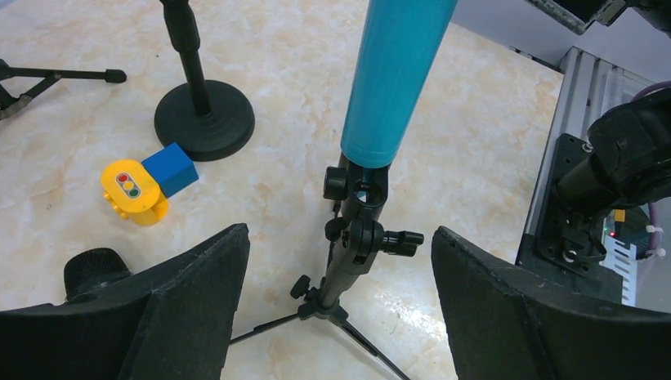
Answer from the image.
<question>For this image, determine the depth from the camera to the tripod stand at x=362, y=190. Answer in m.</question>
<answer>0.18 metres</answer>
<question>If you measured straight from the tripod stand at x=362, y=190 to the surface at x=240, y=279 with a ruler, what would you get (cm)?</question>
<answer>8 centimetres</answer>
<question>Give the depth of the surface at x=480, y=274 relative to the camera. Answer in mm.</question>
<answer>96 millimetres</answer>
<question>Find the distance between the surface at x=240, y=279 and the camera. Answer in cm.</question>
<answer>14 centimetres</answer>
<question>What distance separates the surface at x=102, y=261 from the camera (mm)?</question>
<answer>285 millimetres</answer>
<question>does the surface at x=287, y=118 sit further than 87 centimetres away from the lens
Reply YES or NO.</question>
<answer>NO</answer>
